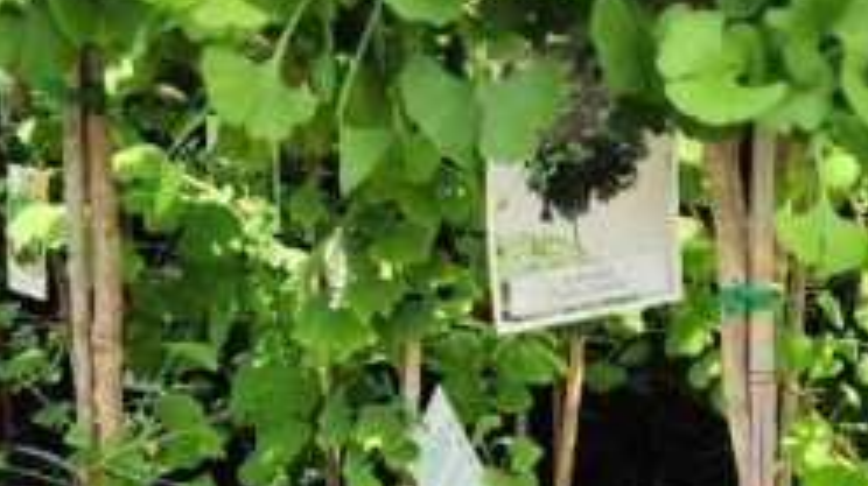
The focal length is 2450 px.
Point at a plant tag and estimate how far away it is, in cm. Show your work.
Position in the image: (582, 215)
Opposite edges: (561, 326), (589, 61)
Size in pixels = sqrt((589 - 561)^2 + (326 - 61)^2) = 266 px
True size: about 15.5 cm
Depth = focal length * true size / size in pixels = 2450 * 15.5 / 266 = 142.8 cm
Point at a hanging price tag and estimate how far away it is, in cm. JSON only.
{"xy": [456, 484], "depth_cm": 156.9}
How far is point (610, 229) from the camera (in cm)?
143.2
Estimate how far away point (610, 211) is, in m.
1.43
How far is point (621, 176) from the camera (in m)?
1.42
